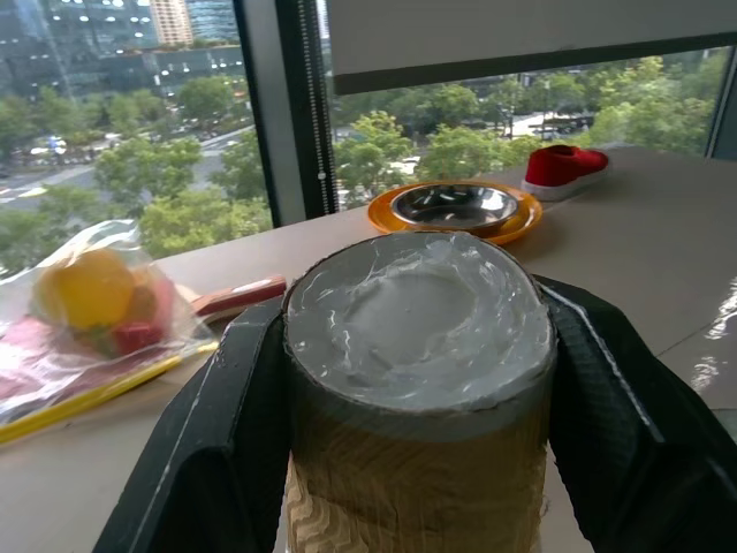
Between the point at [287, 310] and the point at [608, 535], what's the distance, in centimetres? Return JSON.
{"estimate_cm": 6.2}

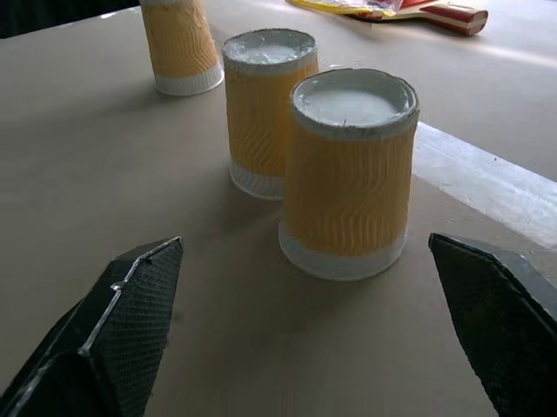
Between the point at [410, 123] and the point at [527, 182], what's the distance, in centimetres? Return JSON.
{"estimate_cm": 13.0}

